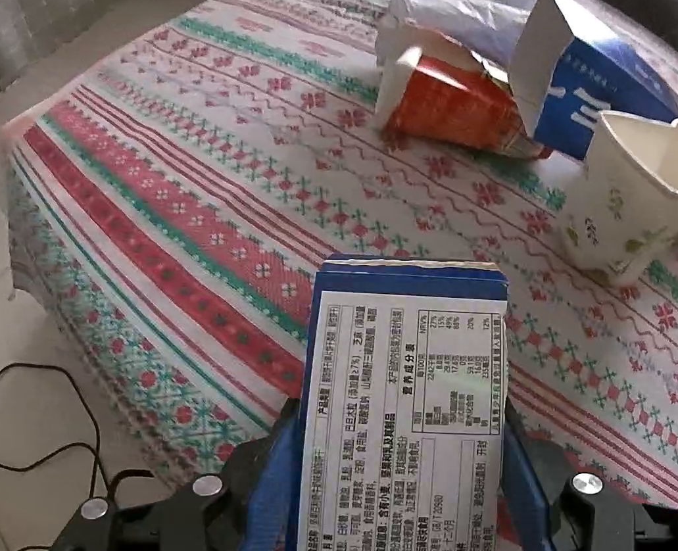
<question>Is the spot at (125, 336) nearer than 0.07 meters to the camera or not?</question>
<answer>no</answer>
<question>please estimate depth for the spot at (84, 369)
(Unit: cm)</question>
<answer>roughly 15.5 centimeters</answer>
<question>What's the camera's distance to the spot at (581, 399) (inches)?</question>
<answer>roughly 5.5 inches</answer>
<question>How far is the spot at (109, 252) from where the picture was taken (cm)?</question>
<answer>roughly 17.3 centimeters</answer>
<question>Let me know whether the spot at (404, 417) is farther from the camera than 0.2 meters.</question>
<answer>no</answer>
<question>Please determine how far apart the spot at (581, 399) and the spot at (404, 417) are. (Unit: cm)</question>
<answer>roughly 9.2 centimeters</answer>
